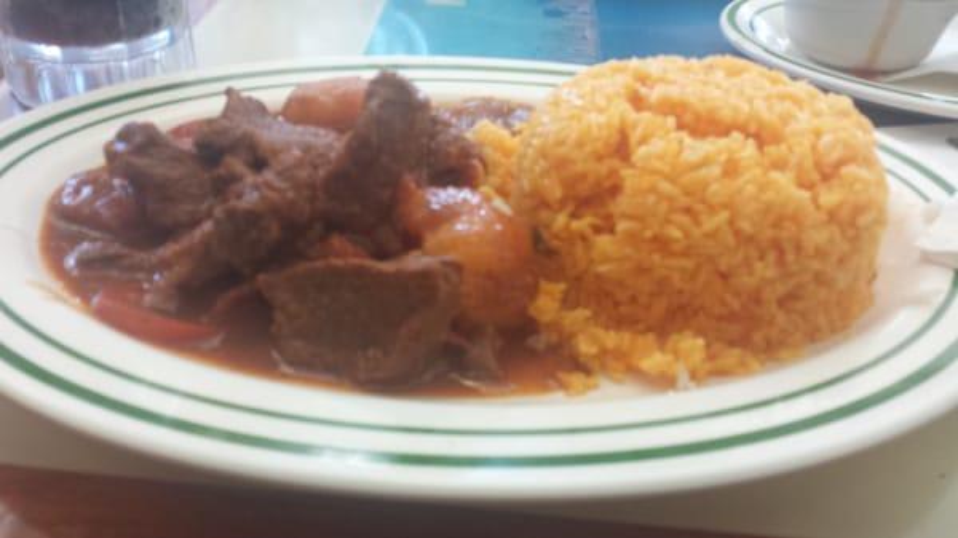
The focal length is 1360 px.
is the camera less than 800mm away from the beef chunk at (364, 316)
(Y/N)

Y.

is the camera less than 300mm away from the mound of rice
(Y/N)

N.

is the camera less than 270mm away from the point at (546, 248)
(Y/N)

N.

is the camera less than 800mm away from the tomato piece at (147, 320)
(Y/N)

Y.

is the camera less than 300mm away from the point at (150, 291)
(Y/N)

N.

is the camera less than 200mm away from the point at (158, 182)
(Y/N)

N.

If I drew a straight line from the mound of rice at (693, 214) to the beef chunk at (364, 316), how long would it be?

About 95mm.

